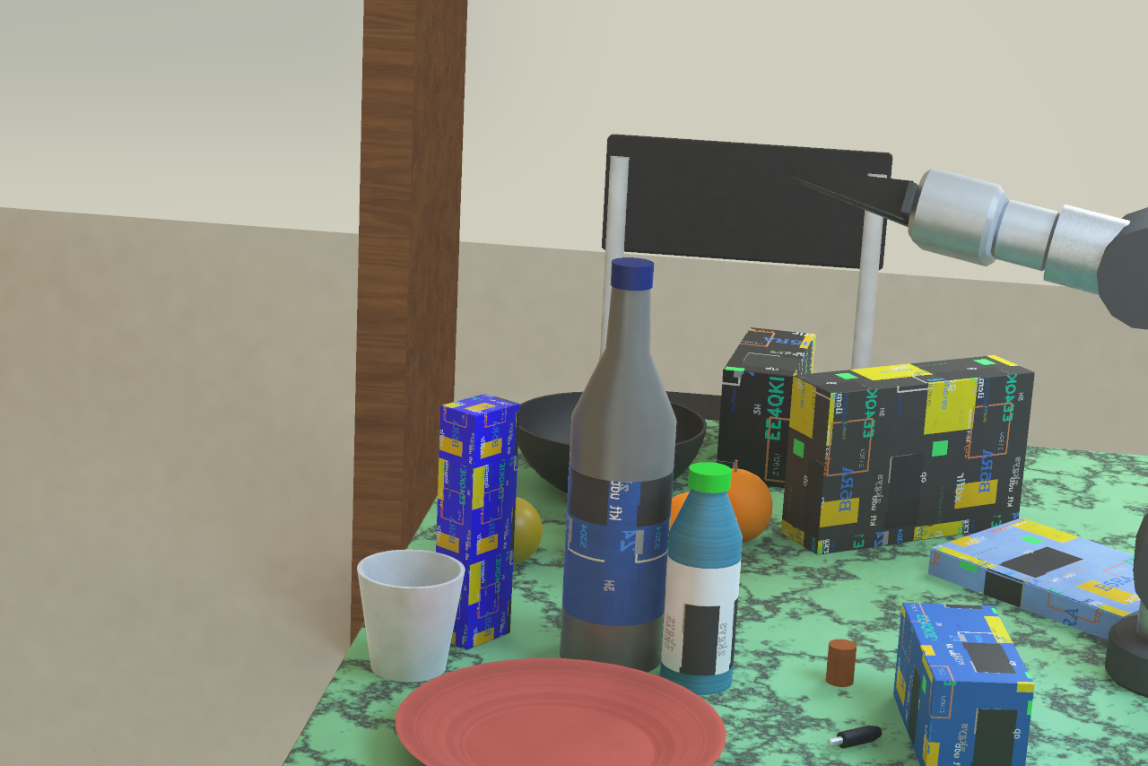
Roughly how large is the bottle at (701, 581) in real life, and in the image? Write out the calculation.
Real span ≈ 16.7 cm
Endpoints: (694, 692), (710, 462)
Apparent span = √((710 − 694)² + (692 − 462)²) = 231 px
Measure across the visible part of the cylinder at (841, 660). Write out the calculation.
Real span ≈ 3.4 cm
Endpoints: (839, 686), (843, 640)
Apparent span = √((843 − 839)² + (686 − 640)²) = 46 px
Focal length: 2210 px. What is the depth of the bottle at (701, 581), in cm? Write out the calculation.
Depth = focal length × real span ÷ apparent span = 2210 × 16.7 ÷ 231 = 159.8 cm
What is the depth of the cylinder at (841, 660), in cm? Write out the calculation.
Depth = focal length × real span ÷ apparent span = 2210 × 3.4 ÷ 46 = 163.3 cm
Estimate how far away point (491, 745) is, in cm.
147.9
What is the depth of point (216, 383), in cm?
491.2
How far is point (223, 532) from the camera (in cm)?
400.7
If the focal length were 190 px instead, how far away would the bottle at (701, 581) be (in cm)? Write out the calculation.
Depth = focal length × real span ÷ apparent span = 190 × 16.7 ÷ 231 = 13.7 cm
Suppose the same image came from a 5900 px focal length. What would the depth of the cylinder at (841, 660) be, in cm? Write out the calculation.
Depth = focal length × real span ÷ apparent span = 5900 × 3.4 ÷ 46 = 436.1 cm
